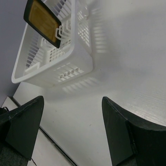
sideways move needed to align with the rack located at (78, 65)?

right by 0.6 centimetres

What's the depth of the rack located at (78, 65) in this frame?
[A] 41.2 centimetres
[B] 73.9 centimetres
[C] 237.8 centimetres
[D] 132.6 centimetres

[A]

